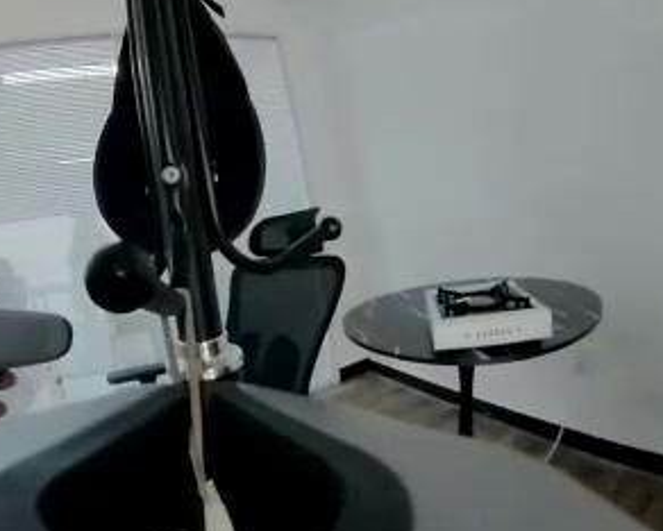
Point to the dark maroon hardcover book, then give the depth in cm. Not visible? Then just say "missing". missing
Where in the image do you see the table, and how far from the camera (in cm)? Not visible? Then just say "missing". 393,323, 113 centimeters
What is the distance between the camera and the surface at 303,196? It's about 217 centimeters away.
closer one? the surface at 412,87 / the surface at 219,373 The surface at 219,373 is nearer.
